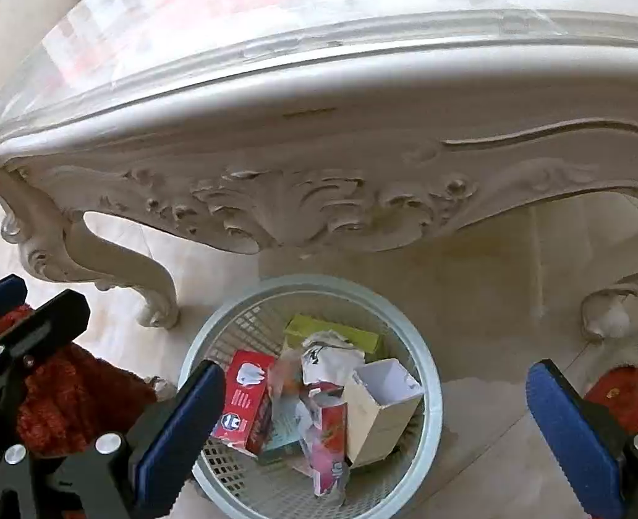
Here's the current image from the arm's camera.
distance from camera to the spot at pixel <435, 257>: 23 inches
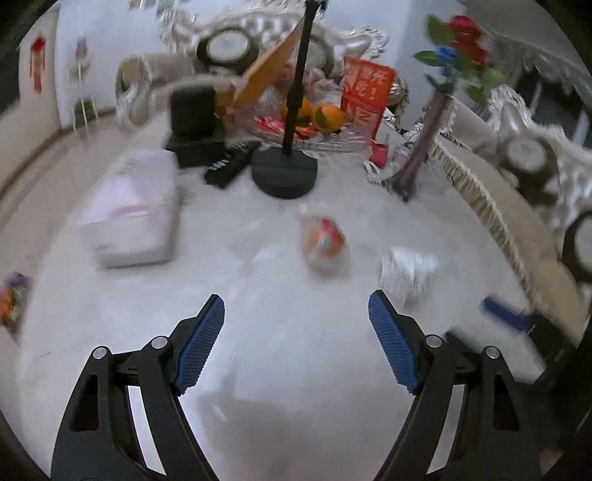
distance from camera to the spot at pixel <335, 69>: 48 inches
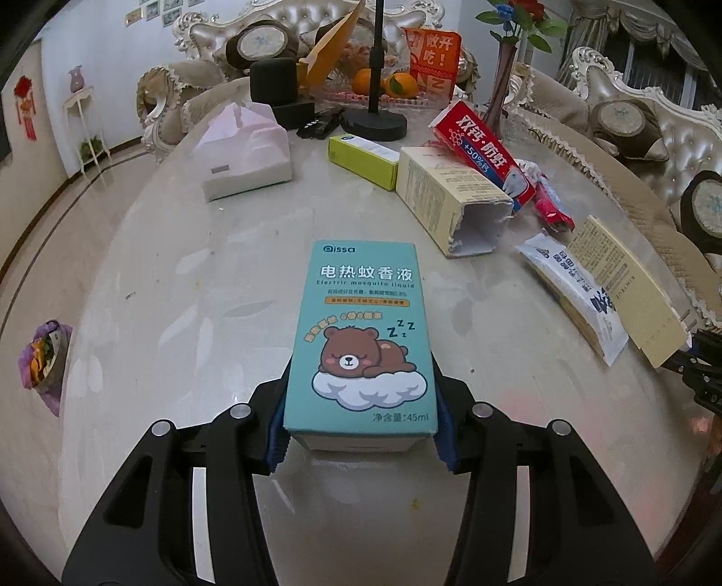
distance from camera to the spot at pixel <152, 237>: 8 inches
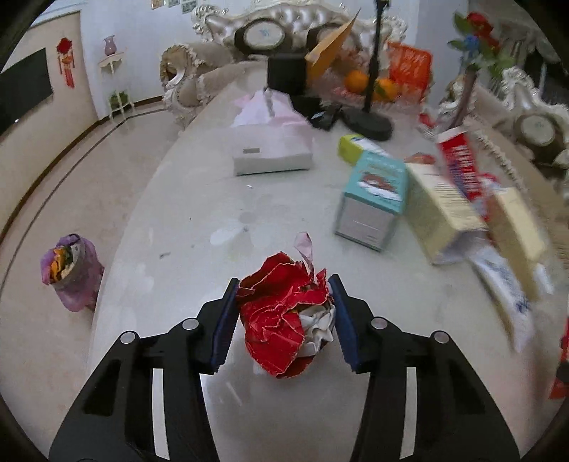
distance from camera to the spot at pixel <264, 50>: 45 inches
